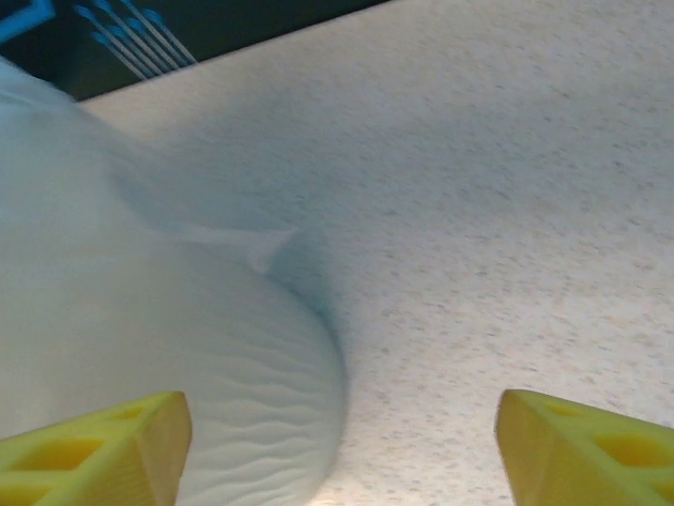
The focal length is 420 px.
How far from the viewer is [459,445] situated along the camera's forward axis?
302 mm

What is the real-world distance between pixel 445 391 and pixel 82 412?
26.4 centimetres

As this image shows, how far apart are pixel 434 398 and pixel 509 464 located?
9.70 inches

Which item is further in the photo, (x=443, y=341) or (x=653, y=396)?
(x=443, y=341)

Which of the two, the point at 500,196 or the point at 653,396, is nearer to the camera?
the point at 653,396

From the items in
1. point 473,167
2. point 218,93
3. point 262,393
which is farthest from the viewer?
point 218,93

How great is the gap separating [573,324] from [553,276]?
0.126ft

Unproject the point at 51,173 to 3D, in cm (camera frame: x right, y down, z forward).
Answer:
(-8.4, -2.3, 12.2)

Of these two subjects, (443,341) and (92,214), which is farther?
(443,341)

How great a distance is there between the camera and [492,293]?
33.1 cm

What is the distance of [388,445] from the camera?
32.3 cm

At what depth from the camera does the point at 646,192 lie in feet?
1.014

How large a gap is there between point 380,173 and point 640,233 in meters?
0.222

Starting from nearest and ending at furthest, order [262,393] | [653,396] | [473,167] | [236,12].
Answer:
[262,393] → [653,396] → [473,167] → [236,12]

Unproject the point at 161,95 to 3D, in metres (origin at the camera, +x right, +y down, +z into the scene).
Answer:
(-0.272, -0.244, 0.646)

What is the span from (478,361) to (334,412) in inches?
4.62

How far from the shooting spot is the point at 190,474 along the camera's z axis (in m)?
0.179

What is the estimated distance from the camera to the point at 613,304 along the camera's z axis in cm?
29.3

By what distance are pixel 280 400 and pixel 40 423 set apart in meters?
0.155

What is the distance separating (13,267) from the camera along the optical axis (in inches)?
4.16

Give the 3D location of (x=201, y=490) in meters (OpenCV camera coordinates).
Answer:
(-0.062, 0.108, 0.188)

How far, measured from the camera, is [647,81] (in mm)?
337

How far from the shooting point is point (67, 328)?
11.2cm
